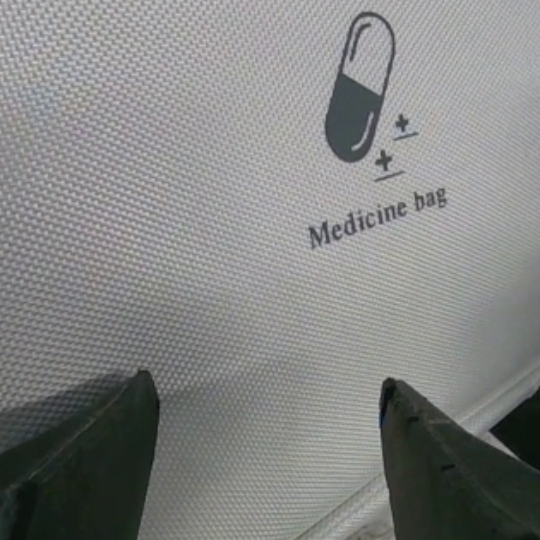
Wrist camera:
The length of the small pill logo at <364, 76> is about 1.6 inches.
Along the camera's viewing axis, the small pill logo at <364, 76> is 6.9 inches out.
